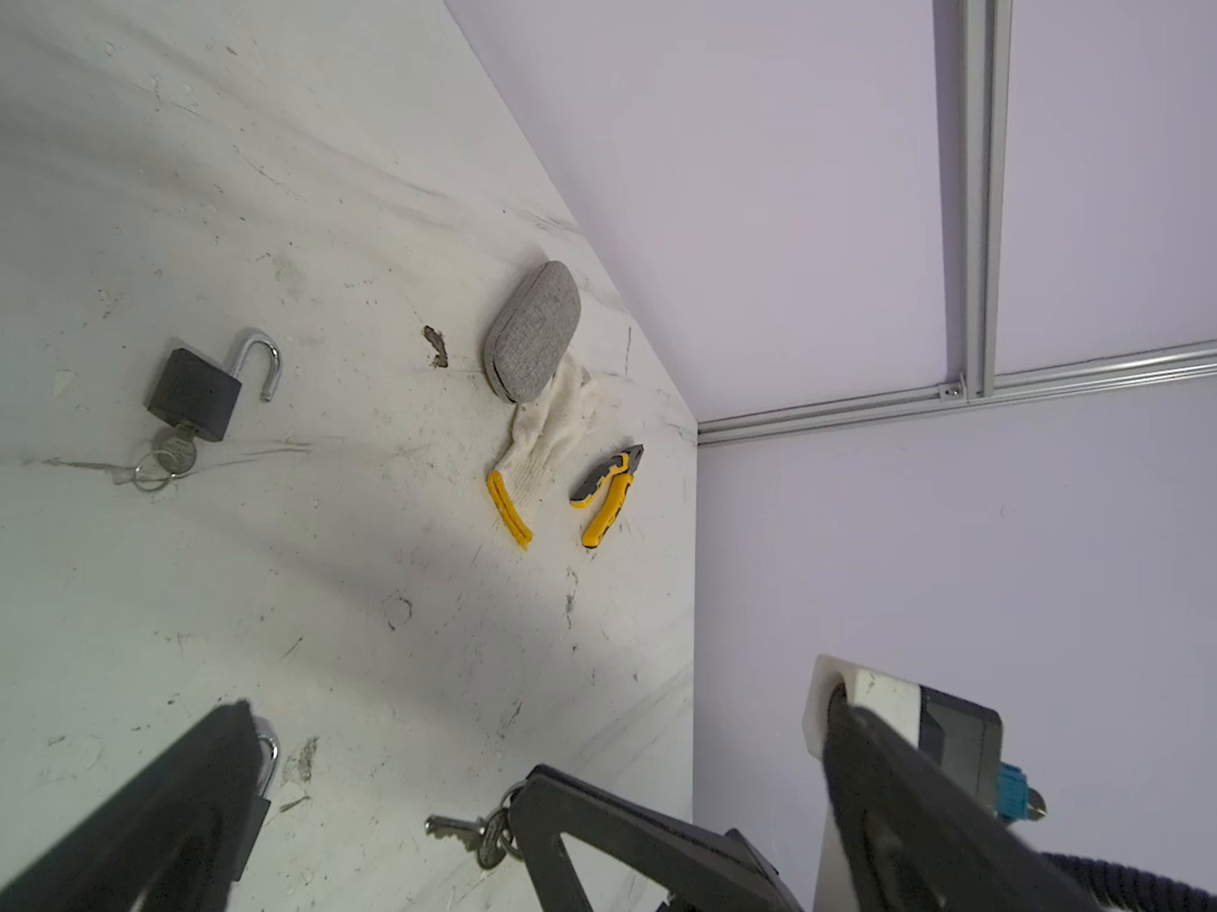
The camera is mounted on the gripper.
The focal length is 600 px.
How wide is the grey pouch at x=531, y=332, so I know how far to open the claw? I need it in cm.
6.4 centimeters
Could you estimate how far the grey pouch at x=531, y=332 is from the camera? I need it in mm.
479 millimeters
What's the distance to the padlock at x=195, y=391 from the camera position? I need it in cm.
26.2 centimeters
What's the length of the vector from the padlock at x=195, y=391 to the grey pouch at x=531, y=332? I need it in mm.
263 millimeters
